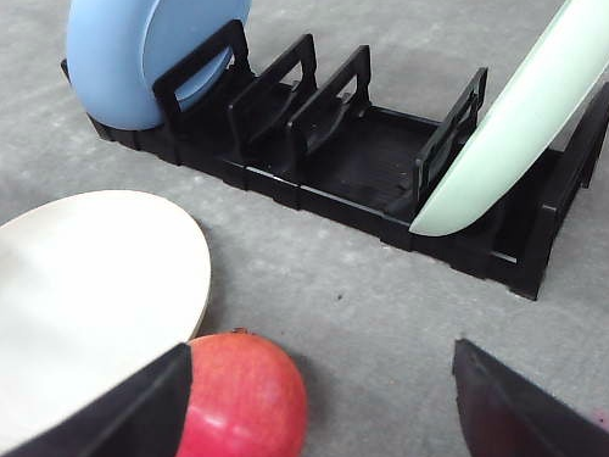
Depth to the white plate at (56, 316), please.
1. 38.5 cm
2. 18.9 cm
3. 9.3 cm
1. 38.5 cm

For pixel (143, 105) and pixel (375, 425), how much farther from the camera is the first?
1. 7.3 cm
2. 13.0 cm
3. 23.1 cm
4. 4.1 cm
2. 13.0 cm

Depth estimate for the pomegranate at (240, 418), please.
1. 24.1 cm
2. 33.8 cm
1. 24.1 cm

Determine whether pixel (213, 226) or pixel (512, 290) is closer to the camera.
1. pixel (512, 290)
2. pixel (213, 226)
1. pixel (512, 290)

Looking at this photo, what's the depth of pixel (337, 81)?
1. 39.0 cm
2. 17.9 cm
1. 39.0 cm

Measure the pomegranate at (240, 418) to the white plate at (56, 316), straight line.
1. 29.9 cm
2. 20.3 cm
2. 20.3 cm

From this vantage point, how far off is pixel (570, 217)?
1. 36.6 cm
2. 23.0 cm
1. 36.6 cm

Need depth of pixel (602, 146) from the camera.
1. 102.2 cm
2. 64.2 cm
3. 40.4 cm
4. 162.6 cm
3. 40.4 cm

